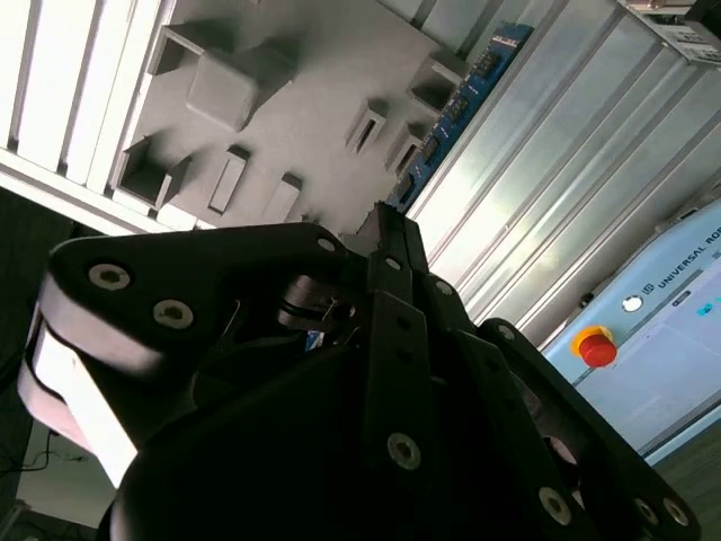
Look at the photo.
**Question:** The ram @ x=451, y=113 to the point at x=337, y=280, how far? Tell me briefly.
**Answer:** 9.7 centimetres

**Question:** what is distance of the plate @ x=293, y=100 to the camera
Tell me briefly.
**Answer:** 33.6 centimetres or so.

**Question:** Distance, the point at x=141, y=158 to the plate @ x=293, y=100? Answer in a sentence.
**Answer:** It comes to 13.0 centimetres.

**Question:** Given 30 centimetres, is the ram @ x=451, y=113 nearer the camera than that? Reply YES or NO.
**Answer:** YES

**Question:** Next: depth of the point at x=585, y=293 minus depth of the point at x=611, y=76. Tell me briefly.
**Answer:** 9.9 centimetres, approximately.

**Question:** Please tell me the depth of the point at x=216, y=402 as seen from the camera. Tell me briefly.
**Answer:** Looks like 6.9 centimetres.

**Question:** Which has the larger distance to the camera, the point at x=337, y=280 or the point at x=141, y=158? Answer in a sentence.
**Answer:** My answer is the point at x=141, y=158.

